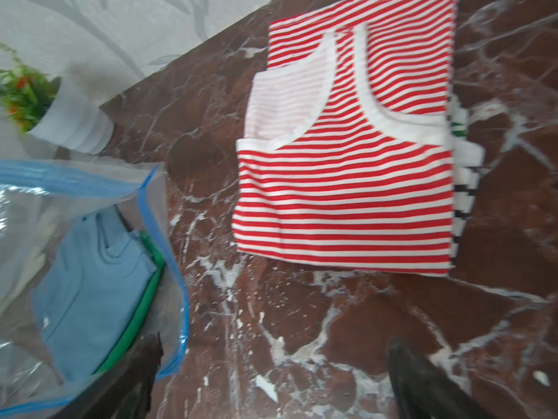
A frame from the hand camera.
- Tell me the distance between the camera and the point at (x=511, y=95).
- around 8.6 in
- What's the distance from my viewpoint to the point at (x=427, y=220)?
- around 7.3 in
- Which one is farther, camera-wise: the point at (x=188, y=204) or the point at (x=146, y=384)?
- the point at (x=188, y=204)
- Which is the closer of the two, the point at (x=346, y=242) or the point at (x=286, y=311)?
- the point at (x=346, y=242)
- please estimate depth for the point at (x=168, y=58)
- around 21.7 in
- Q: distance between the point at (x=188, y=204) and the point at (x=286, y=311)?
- around 8.5 in
